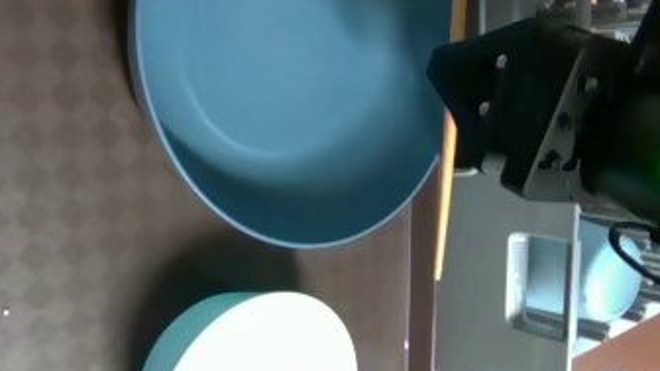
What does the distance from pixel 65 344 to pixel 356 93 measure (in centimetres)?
20.6

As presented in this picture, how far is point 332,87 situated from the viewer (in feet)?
1.20

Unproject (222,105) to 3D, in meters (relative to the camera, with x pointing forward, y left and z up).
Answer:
(0.325, 0.055, 0.041)

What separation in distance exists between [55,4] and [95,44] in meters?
0.02

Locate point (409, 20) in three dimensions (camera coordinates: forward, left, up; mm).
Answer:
(370, -45, 95)

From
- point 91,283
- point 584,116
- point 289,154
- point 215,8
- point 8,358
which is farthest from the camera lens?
point 289,154

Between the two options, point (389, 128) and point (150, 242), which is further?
point (389, 128)

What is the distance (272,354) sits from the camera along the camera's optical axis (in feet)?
1.15

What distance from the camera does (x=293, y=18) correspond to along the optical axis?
34.5cm

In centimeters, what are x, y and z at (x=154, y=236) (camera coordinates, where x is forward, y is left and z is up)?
(31.0, 8.7, -2.5)

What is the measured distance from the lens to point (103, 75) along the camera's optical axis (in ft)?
0.94

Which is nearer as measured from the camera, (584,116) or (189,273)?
(584,116)

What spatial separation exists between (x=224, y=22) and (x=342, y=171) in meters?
0.11

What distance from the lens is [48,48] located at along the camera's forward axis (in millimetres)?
268

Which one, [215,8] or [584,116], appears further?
[215,8]

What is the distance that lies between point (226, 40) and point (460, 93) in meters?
0.12

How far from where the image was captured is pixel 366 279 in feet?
1.34

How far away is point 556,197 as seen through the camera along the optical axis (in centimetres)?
25.6

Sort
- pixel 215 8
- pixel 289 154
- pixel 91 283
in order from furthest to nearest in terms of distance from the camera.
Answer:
pixel 289 154, pixel 215 8, pixel 91 283

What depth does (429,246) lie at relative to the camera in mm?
434

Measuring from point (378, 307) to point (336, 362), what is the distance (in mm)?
81

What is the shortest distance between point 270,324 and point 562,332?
183 mm

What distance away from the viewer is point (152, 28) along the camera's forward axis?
28.7 cm
